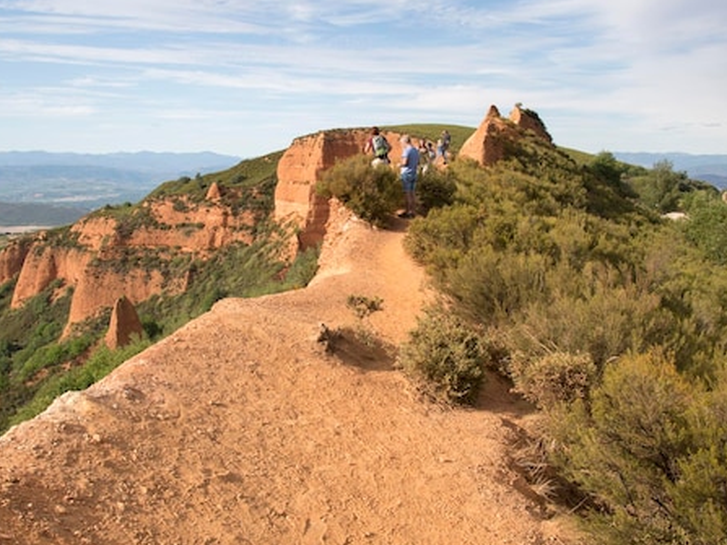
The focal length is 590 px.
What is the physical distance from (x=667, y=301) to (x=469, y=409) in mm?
4513

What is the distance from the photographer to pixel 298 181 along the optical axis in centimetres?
4331

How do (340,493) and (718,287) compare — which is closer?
(340,493)

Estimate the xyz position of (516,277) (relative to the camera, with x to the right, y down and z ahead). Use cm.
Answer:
(242, 8, 954)

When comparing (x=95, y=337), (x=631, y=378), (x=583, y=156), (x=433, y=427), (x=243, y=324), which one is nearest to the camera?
(x=631, y=378)

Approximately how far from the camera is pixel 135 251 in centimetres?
5058

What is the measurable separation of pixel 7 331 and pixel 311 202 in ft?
107

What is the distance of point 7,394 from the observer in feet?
109

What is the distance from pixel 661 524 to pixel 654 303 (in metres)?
4.50

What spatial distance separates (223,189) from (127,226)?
9.42 metres

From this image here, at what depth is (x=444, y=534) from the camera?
17.7ft

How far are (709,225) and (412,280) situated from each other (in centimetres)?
2186

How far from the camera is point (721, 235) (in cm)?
2679

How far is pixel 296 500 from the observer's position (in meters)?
5.48

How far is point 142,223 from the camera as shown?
5221 centimetres

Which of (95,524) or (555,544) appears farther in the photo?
(555,544)

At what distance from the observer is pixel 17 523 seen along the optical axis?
4.24m

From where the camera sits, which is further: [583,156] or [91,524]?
[583,156]

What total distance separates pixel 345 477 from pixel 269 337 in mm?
2911

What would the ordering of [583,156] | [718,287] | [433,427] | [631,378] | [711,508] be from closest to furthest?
[711,508], [631,378], [433,427], [718,287], [583,156]

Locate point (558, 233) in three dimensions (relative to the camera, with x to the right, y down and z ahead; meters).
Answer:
(4.01, -0.81, 12.41)

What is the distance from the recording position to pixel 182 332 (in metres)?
8.38

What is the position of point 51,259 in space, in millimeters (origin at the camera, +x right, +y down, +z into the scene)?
(-29966, -1258, 55248)
